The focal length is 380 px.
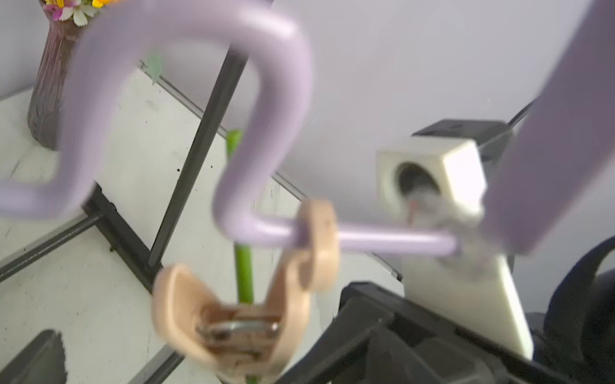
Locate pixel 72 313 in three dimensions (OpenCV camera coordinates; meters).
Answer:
(-0.260, 0.127, 0.396)

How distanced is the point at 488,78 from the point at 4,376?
23.18 inches

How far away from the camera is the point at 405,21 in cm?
54.4

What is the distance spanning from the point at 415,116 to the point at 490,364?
0.482 metres

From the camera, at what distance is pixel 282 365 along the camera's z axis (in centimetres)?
9.5

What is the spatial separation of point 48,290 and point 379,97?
0.514m

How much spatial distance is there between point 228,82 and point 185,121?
1.398 feet

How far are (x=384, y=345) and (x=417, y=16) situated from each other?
522 millimetres

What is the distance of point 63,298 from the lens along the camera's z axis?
398 millimetres

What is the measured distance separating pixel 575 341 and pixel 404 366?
158 millimetres

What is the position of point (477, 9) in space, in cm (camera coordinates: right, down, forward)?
(20.6, -21.7, 51.3)

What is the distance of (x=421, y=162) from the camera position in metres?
0.164

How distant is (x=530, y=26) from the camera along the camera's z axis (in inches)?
19.92

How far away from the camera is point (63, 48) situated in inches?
15.68

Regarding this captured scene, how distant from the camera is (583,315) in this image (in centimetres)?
21.6

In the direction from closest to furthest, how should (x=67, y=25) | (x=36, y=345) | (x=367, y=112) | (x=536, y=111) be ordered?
(x=36, y=345) < (x=536, y=111) < (x=67, y=25) < (x=367, y=112)

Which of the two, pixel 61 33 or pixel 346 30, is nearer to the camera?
pixel 61 33

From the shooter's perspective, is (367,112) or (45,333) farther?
(367,112)

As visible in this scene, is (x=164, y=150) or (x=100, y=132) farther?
(x=164, y=150)

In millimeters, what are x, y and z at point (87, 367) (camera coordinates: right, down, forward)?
(-228, 171, 380)

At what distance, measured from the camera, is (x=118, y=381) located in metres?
0.390

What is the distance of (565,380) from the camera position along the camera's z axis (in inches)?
6.54

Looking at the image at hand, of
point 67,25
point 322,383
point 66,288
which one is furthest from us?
point 66,288
